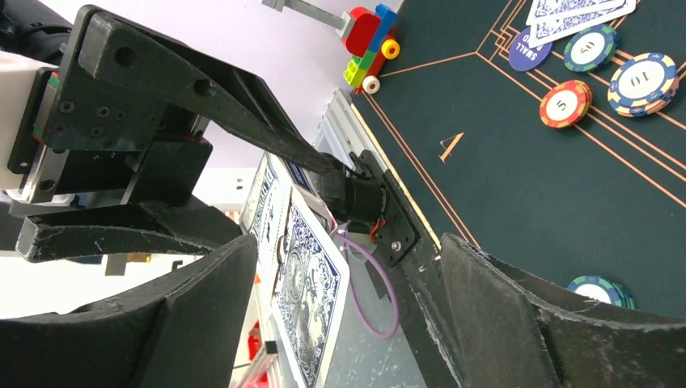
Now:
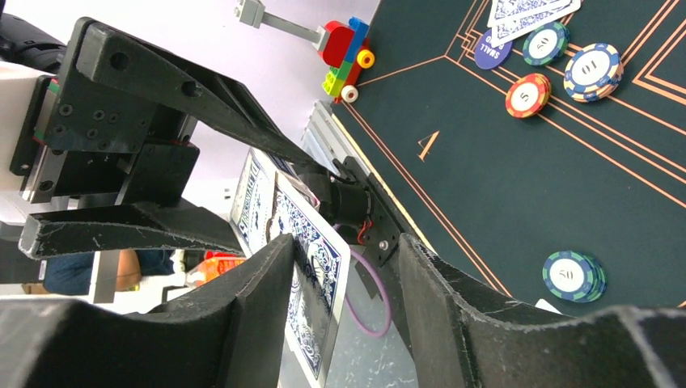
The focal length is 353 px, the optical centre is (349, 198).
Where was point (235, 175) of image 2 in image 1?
[251, 163]
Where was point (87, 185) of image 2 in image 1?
[92, 182]
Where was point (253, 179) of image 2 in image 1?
[267, 187]
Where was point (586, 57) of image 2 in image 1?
[636, 68]
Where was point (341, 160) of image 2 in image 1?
[358, 153]
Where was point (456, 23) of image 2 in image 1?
[491, 17]
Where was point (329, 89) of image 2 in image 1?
[350, 78]
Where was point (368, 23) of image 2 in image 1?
[396, 11]
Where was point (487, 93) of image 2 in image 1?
[520, 97]
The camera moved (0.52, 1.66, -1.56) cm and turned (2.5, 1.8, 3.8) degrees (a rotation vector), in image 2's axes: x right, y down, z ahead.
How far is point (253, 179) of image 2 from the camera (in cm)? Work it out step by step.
Match in image 1: (267, 187)
Lens distortion: small
With the camera's turn undone = (267, 187) rotated by (-2.5, -1.8, -3.8) degrees = (255, 208)
Parallax in y = 208 − 179 = 29 px
Pixels from centre = 208 − 198 = 10 px
Depth = (focal length × move down − pixels from centre × move ahead) ÷ parallax = (353 × 1.66 − 10 × (-1.56)) ÷ 29 = (585.98 − (-15.6)) ÷ 29 = 601.58 ÷ 29 = 20.7 cm
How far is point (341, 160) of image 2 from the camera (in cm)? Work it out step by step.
Match in image 1: (358, 153)
Lens distortion: small
With the camera's turn undone = (358, 153) rotated by (-2.5, -1.8, -3.8) degrees = (344, 168)
Parallax in y = 168 − 160 = 8 px, too small to triangulate
Estimated depth ≈ 64.1 cm
